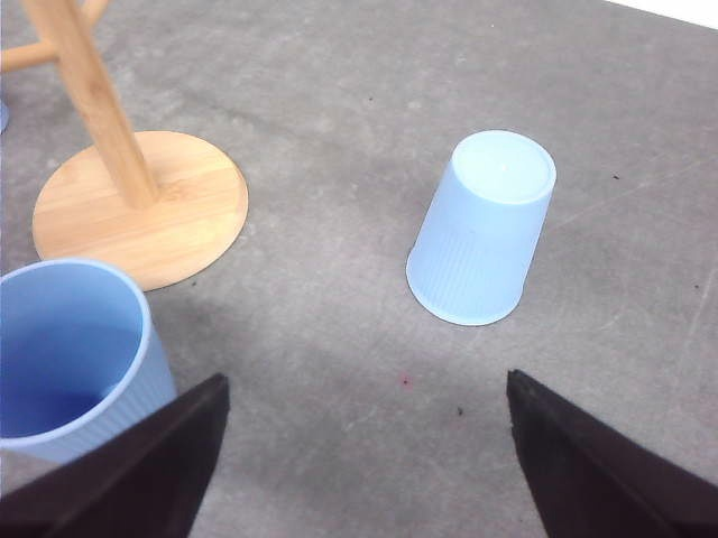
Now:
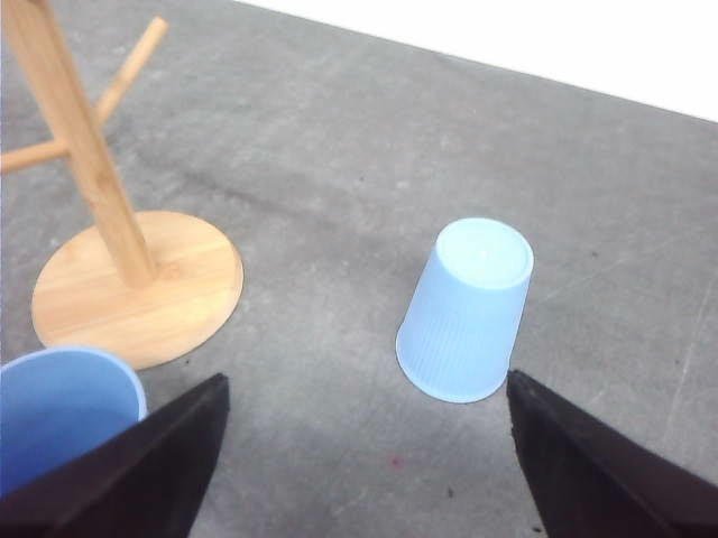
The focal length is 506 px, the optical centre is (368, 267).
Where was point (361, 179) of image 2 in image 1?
[371, 99]
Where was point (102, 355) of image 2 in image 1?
[103, 267]
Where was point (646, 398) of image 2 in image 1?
[663, 322]
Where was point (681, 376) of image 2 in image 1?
[700, 301]
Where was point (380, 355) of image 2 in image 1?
[390, 279]
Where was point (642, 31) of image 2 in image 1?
out of view
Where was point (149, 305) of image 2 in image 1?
[153, 226]
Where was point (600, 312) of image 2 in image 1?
[619, 236]
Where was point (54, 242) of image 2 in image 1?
[52, 163]
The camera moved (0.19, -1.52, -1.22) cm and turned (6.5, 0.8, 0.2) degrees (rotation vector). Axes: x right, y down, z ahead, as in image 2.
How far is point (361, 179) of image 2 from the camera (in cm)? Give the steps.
In image 1: (371, 99)
Lens distortion: small
With the camera's turn undone = (371, 99) rotated by (-6.5, -0.8, -0.2) degrees = (363, 161)
Disparity in y = 161 - 179 = -18 px
Pixels from centre = 161 - 267 = -106 px
Depth = (focal length · move down - pixels from centre · move ahead) / disparity = (506 · (-1.52) - (-106) · (-1.22)) / (-18) = (-769.12 - 129.32) / (-18) = -898.44 / (-18) = 49.9 cm
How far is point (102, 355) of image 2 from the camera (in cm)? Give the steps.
In image 1: (103, 267)
Lens distortion: small
With the camera's turn undone = (103, 267) rotated by (-6.5, -0.8, -0.2) degrees = (92, 326)
Disparity in y = 326 - 355 = -29 px
Pixels from centre = 326 - 267 = 59 px
Depth = (focal length · move down - pixels from centre · move ahead) / disparity = (506 · (-1.52) - 59 · (-1.22)) / (-29) = (-769.12 - (-71.98)) / (-29) = -697.14 / (-29) = 24.0 cm
